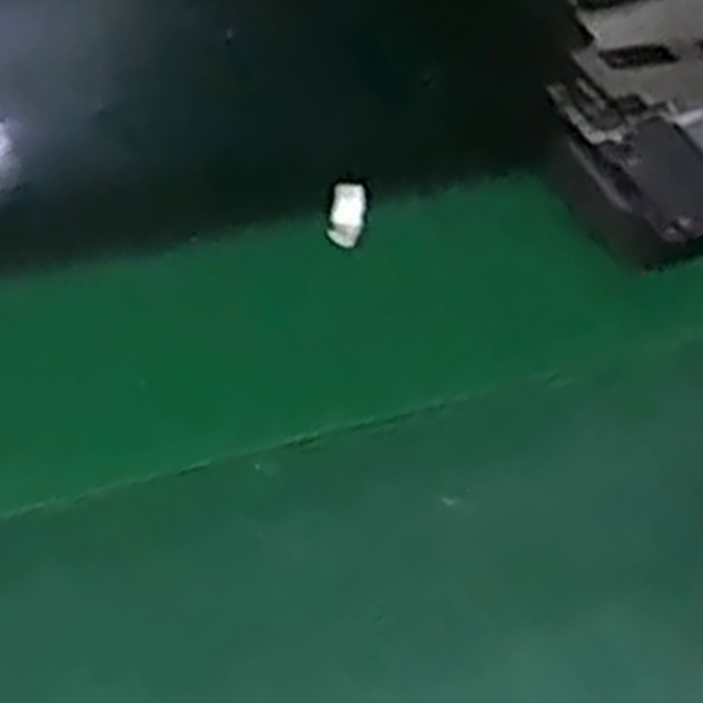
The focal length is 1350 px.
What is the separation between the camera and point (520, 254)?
58.2 cm

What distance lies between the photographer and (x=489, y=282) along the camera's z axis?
0.57m

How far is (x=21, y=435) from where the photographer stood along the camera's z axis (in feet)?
1.60

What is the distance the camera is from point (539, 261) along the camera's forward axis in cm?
57.8

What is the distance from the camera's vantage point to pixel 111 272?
55.2cm

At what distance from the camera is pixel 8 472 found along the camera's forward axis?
47.5 cm

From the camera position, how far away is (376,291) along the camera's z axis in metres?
0.56

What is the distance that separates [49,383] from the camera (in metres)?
0.51

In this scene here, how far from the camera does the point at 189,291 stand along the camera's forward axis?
55.5 centimetres
